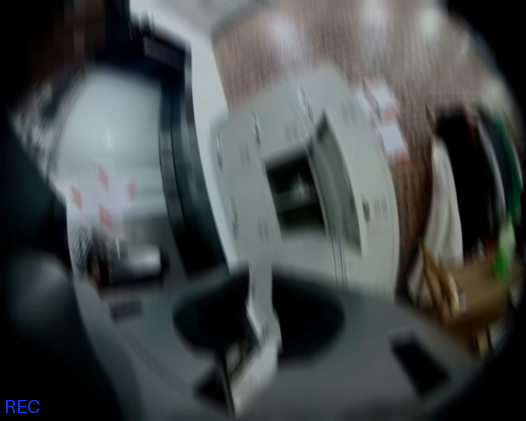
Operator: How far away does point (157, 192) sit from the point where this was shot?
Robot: 25.6 inches
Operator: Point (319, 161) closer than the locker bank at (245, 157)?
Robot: yep
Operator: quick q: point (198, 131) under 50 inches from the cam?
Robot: yep
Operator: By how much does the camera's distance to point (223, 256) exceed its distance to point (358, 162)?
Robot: 11.5 inches
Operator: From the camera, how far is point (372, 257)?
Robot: 17.5 inches
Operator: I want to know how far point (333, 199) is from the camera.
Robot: 15.9 inches
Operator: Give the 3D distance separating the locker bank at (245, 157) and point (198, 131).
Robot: 19.5 inches
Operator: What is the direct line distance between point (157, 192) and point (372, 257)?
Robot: 49.2 inches
